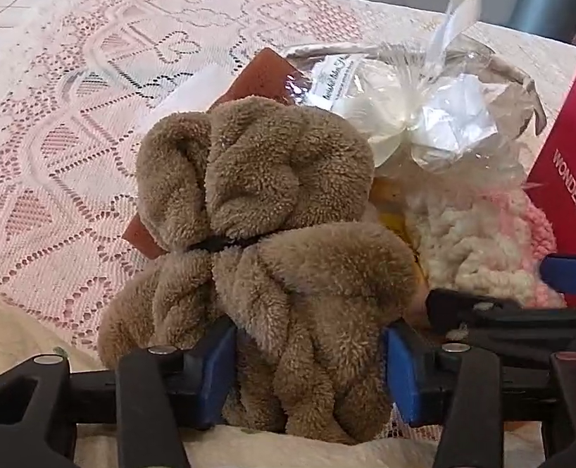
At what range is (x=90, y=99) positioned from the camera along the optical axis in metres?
0.34

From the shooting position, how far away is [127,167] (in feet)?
0.98

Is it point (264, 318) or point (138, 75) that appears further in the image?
point (138, 75)

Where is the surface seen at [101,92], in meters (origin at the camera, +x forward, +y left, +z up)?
(0.352, 0.135, 0.100)

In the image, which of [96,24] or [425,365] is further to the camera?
[96,24]

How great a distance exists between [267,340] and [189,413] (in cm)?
3.6

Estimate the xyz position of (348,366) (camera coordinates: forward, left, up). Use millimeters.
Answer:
(128, -15, -33)

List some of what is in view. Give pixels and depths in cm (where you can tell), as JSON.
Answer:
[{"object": "brown plush toy", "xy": [269, 225], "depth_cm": 13.8}, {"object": "plastic bag", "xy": [423, 104]}, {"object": "worktop", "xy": [29, 99], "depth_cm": 33.4}]

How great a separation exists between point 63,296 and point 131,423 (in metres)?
0.17

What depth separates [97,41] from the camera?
0.40 metres

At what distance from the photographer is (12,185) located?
272 mm

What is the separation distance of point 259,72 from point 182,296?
0.512 feet

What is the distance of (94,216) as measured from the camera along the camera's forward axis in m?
0.27

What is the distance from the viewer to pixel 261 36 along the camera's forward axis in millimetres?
449

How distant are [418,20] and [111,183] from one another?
422 millimetres

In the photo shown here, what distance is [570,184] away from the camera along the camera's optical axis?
0.25 metres

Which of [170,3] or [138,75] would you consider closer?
[138,75]

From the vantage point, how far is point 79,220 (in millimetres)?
262
